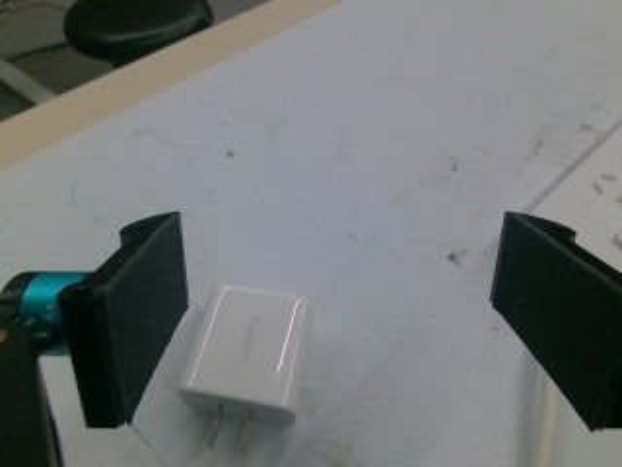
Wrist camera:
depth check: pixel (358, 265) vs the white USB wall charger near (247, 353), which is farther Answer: Pixel (358, 265)
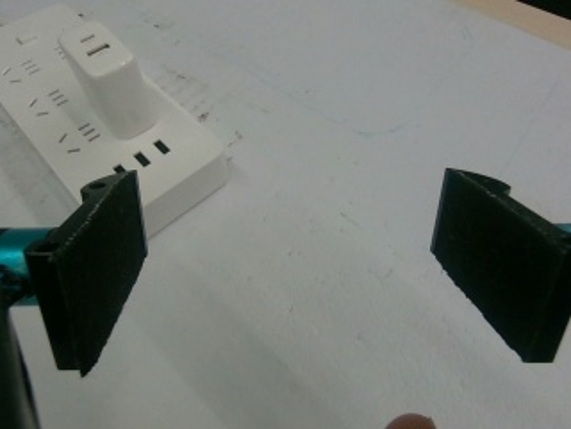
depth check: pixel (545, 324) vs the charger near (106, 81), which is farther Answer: The charger near (106, 81)
